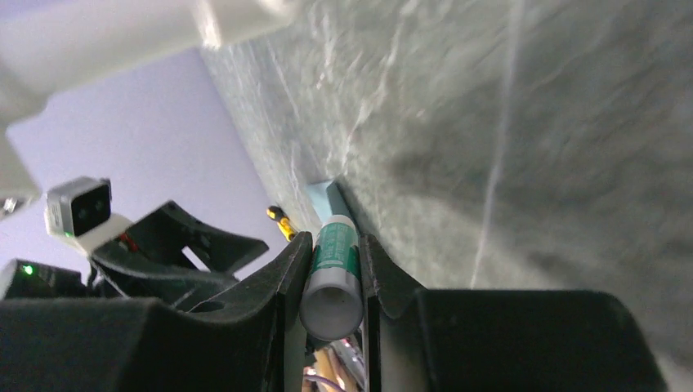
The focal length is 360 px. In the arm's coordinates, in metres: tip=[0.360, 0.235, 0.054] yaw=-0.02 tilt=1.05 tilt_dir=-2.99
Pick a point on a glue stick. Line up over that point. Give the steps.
Glue stick: at (330, 310)
Where the gripper would land: (348, 233)
Gap right in the picture ≈ 0.030 m (measured in the arm's xy plane; from this camera angle, the point appears left of the landing spot)
Gap up in the picture ≈ 0.025 m (measured in the arm's xy plane; from this camera angle, the point appears below the landing spot)
Picture right, in the arm's axes = (cos(yaw), sin(yaw)) = (cos(-0.02), sin(-0.02)) = (1.000, -0.020)
Picture up, in the arm's axes = (-sin(yaw), cos(yaw)) = (0.020, 1.000)
Move = gap right × picture right + gap up × picture up = 0.030 × (1.000, -0.020) + 0.025 × (0.020, 1.000) = (0.030, 0.024) m
Target = tip + move = (0.360, 0.235) + (0.030, 0.024) = (0.390, 0.259) m
Distance to move = √(0.030² + 0.024²) = 0.038 m
Lined up to begin with (within 0.02 m)? 0.038 ≥ 0.02, so no
